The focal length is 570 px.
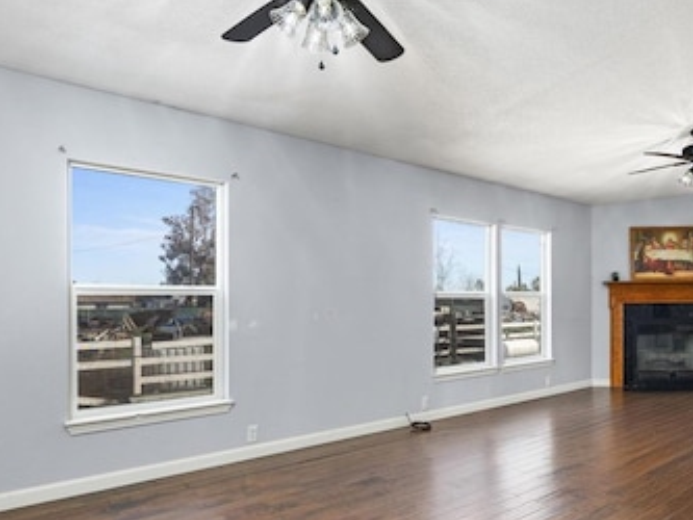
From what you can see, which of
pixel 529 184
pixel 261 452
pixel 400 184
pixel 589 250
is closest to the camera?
pixel 261 452

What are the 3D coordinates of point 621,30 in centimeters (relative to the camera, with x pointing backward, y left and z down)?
(-313, -158, -131)

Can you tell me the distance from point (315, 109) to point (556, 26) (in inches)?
73.8

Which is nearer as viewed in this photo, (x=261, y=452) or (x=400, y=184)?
(x=261, y=452)

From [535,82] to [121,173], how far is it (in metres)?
2.95

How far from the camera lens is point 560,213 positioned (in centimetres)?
758

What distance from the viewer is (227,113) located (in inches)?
179

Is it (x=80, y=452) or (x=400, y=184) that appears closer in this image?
(x=80, y=452)

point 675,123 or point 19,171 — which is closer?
point 19,171

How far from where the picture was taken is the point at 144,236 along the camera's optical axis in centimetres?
440

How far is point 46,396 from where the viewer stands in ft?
12.5

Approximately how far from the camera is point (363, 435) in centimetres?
511

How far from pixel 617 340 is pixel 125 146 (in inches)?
256

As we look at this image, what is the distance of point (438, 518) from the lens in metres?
3.02

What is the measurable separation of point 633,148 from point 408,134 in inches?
91.1

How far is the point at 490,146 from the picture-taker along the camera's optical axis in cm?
526

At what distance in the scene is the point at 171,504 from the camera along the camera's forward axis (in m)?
3.56

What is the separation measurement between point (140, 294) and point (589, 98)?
11.7 ft

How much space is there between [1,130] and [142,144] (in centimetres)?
80

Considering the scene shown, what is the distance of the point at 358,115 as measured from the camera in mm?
4478

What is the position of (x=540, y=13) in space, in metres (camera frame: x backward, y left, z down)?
(-2.99, -1.05, -1.31)

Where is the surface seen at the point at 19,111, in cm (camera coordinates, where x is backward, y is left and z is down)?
(-392, 193, -88)

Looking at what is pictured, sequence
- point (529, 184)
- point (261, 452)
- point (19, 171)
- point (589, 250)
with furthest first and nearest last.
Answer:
point (589, 250)
point (529, 184)
point (261, 452)
point (19, 171)
